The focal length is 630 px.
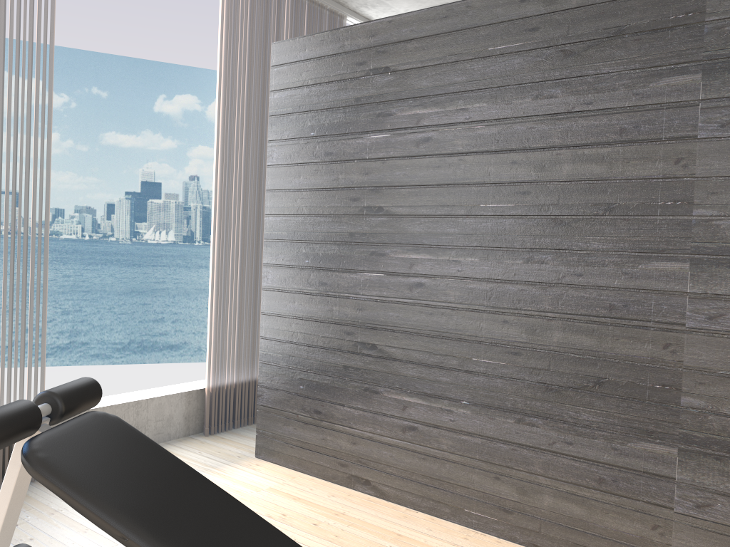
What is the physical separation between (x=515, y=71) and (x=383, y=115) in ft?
2.05

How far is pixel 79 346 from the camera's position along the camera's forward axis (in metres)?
29.7

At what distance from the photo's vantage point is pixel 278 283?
10.5 ft

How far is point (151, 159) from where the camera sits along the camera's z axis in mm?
30587

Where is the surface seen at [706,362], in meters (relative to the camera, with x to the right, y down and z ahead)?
(1.11, 0.29, 2.05)

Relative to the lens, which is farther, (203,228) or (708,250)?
(203,228)

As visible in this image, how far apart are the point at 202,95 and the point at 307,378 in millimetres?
30816

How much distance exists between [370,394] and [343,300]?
0.44 metres

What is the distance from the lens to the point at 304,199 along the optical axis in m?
3.09

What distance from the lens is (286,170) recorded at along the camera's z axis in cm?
316

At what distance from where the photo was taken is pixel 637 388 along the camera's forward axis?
7.14ft

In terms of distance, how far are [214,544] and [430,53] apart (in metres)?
2.10

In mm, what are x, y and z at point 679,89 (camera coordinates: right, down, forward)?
(1042, -611, 2097)

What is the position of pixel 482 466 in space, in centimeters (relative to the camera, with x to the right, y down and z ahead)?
(47, 77, 253)

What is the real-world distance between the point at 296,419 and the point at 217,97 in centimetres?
185

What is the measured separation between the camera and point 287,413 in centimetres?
316

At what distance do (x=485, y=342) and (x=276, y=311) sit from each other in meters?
1.16

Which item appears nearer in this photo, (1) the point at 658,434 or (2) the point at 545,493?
(1) the point at 658,434

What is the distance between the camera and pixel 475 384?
8.34 ft

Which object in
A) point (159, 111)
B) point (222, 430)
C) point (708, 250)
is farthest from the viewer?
point (159, 111)

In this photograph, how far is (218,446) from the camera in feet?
11.3

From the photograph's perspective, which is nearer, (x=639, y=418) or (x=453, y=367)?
(x=639, y=418)

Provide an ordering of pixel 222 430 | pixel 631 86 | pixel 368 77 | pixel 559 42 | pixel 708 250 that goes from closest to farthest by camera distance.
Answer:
pixel 708 250
pixel 631 86
pixel 559 42
pixel 368 77
pixel 222 430
